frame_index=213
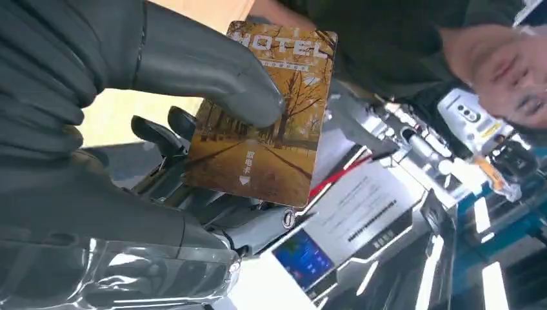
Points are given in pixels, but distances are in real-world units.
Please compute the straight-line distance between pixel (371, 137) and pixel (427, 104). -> Roughly 1.44 m.
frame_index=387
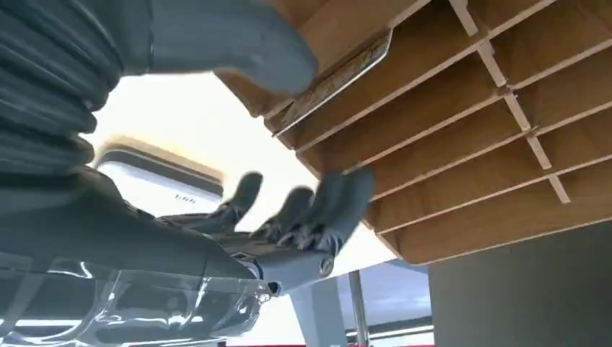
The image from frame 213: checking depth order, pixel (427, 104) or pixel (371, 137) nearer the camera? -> Pixel (427, 104).
